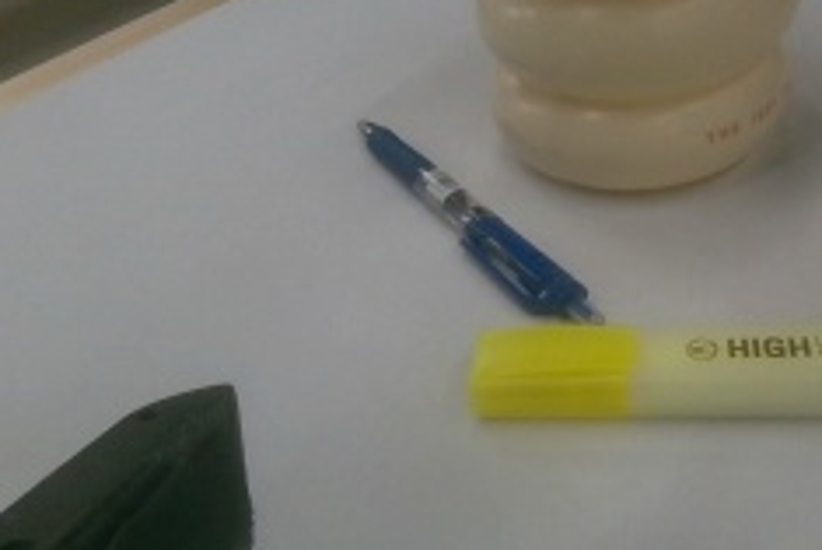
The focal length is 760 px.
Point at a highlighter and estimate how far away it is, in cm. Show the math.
Position in the image: (802, 369)
Edges: (728, 332), (729, 416)
Size in pixels = √((729 - 728)² + (416 - 332)²) = 84 px
Real size ≈ 2.0 cm
Depth = focal length · real size / size in pixels = 760 · 2.0 / 84 = 18.1 cm
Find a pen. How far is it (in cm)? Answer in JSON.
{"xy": [550, 292], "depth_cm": 21.4}
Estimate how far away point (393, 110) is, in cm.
31.8
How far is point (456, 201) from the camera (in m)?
0.25
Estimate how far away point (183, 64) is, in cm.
37.7
